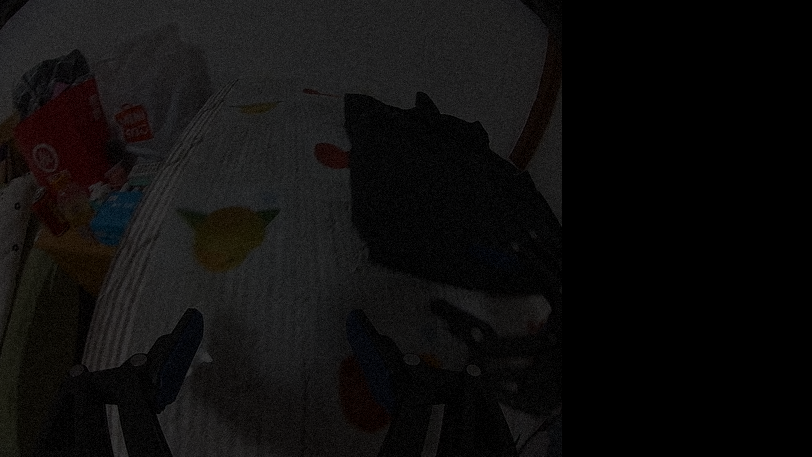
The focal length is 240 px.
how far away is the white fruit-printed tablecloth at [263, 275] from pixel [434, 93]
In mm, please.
642 millimeters.
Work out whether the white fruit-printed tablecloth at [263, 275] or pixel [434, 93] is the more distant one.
Pixel [434, 93].
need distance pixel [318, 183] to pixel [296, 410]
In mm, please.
187 millimeters.
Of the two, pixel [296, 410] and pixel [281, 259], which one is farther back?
Pixel [281, 259].
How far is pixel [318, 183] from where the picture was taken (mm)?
220 millimeters.
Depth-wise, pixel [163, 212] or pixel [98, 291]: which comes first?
Pixel [163, 212].
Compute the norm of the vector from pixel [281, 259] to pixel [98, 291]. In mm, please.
654 millimeters.
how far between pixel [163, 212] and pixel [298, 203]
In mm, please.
118 millimeters.
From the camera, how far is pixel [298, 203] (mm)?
200 millimeters.
